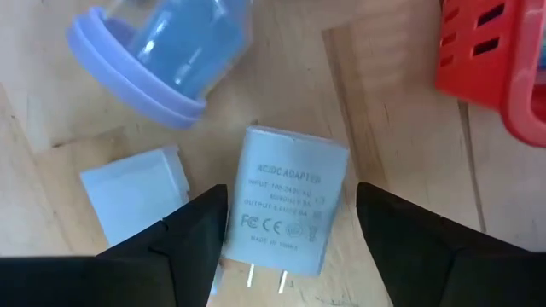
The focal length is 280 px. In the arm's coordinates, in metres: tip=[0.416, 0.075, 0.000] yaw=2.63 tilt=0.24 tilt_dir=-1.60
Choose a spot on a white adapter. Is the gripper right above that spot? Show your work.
White adapter: at (288, 202)
Spot straight below the gripper: (298, 198)
Offset right in the image ≈ -0.003 m
Offset up in the image ≈ 0.003 m
Image right, in the arm's axes = (cos(yaw), sin(yaw)) = (cos(2.63), sin(2.63)) = (-0.872, 0.490)
Image up, in the arm's axes = (-sin(yaw), cos(yaw)) = (-0.490, -0.872)
Move = offset right * image right + offset up * image up = -0.003 * (-0.872, 0.490) + 0.003 * (-0.490, -0.872) = (0.001, -0.004) m
Goal = tip + move = (0.416, 0.075) + (0.001, -0.004) = (0.417, 0.071) m
Distance to move = sqrt(0.001^2 + (-0.004)^2) = 0.004 m
Lined up (within 0.02 m)? 0.004 < 0.02, so yes
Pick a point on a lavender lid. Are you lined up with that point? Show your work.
Lavender lid: at (136, 81)
Spot straight below the gripper: (298, 198)
Offset right in the image ≈ -0.043 m
Offset up in the image ≈ 0.041 m
Image right, in the arm's axes = (cos(yaw), sin(yaw)) = (cos(2.63), sin(2.63)) = (-0.872, 0.490)
Image up, in the arm's axes = (-sin(yaw), cos(yaw)) = (-0.490, -0.872)
Move = offset right * image right + offset up * image up = -0.043 * (-0.872, 0.490) + 0.041 * (-0.490, -0.872) = (0.017, -0.057) m
Goal = tip + move = (0.416, 0.075) + (0.017, -0.057) = (0.433, 0.018) m
Distance to move = sqrt(0.017^2 + (-0.057)^2) = 0.059 m
Lined up (within 0.02 m)? 0.059 >= 0.02, so no
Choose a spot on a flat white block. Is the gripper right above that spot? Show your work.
Flat white block: at (140, 200)
Spot straight below the gripper: (298, 198)
Offset right in the image ≈ -0.060 m
Offset up in the image ≈ 0.000 m
Image right, in the arm's axes = (cos(yaw), sin(yaw)) = (cos(2.63), sin(2.63)) = (-0.872, 0.490)
Image up, in the arm's axes = (-sin(yaw), cos(yaw)) = (-0.490, -0.872)
Move = offset right * image right + offset up * image up = -0.060 * (-0.872, 0.490) + 0.000 * (-0.490, -0.872) = (0.052, -0.029) m
Goal = tip + move = (0.416, 0.075) + (0.052, -0.029) = (0.468, 0.046) m
Distance to move = sqrt(0.052^2 + (-0.029)^2) = 0.060 m
Lined up (within 0.02 m)? 0.060 >= 0.02, so no
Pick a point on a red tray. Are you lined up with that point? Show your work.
Red tray: at (494, 69)
Spot straight below the gripper: (298, 198)
Offset right in the image ≈ 0.043 m
Offset up in the image ≈ 0.042 m
Image right, in the arm's axes = (cos(yaw), sin(yaw)) = (cos(2.63), sin(2.63)) = (-0.872, 0.490)
Image up, in the arm's axes = (-sin(yaw), cos(yaw)) = (-0.490, -0.872)
Move = offset right * image right + offset up * image up = 0.043 * (-0.872, 0.490) + 0.042 * (-0.490, -0.872) = (-0.058, -0.016) m
Goal = tip + move = (0.416, 0.075) + (-0.058, -0.016) = (0.358, 0.059) m
Distance to move = sqrt((-0.058)^2 + (-0.016)^2) = 0.060 m
Lined up (within 0.02 m)? 0.060 >= 0.02, so no
